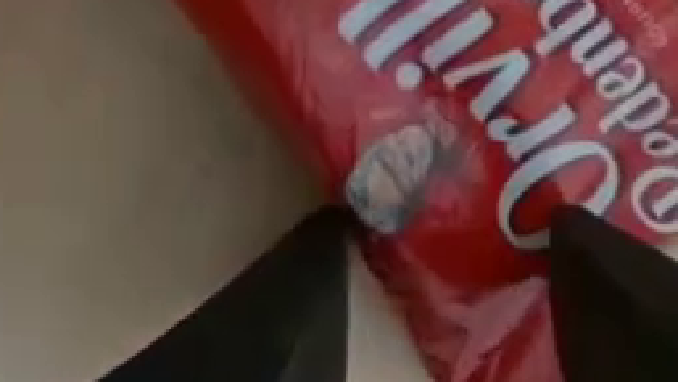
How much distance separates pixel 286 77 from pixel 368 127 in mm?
11

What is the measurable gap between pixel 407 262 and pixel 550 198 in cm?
1.9

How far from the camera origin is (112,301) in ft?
0.348

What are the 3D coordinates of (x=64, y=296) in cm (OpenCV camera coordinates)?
(-3.2, 1.2, 10.4)

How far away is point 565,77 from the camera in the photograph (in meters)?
0.097

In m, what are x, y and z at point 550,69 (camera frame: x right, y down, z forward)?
(0.024, -0.014, 0.096)

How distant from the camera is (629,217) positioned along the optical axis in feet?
0.350

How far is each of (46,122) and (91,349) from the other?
29 millimetres

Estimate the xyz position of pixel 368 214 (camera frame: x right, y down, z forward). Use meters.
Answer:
(0.003, 0.002, 0.097)

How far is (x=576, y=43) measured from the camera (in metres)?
0.096

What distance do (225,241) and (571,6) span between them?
5.0cm

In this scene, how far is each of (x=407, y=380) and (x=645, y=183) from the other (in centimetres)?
4.2

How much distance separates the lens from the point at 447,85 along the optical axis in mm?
93

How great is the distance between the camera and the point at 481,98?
9.5 cm

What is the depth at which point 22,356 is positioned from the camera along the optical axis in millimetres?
105

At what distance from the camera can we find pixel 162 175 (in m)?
0.102

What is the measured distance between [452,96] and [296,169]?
2.3 centimetres

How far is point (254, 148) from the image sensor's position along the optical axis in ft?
0.342
